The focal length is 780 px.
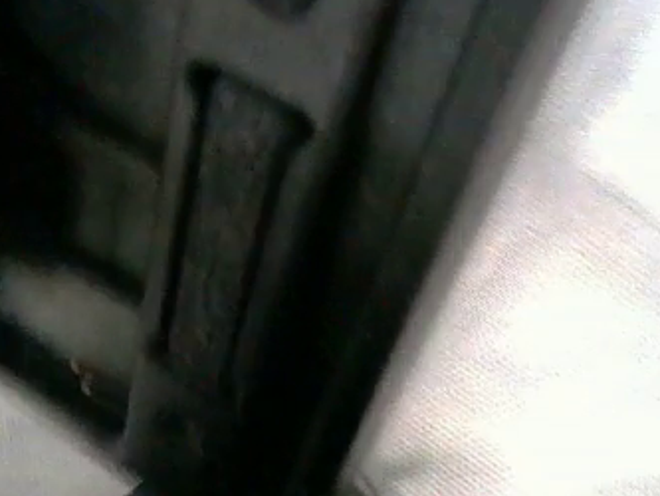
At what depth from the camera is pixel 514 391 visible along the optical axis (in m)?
0.160

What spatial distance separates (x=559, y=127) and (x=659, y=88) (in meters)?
0.018

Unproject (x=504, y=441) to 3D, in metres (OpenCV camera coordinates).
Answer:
(0.037, 0.041, 0.163)

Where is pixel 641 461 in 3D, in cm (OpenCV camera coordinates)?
(6.6, 4.5, 16.2)

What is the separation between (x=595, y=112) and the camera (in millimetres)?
144

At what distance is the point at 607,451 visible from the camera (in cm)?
16.2

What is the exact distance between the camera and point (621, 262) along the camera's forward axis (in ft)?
0.496

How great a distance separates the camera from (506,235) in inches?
5.98

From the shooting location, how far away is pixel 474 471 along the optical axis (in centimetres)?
16.6

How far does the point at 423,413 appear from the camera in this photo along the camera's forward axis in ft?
0.535

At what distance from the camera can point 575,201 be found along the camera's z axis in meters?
0.149

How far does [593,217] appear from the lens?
14.9 cm

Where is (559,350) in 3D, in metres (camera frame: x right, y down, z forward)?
(0.046, 0.021, 0.157)
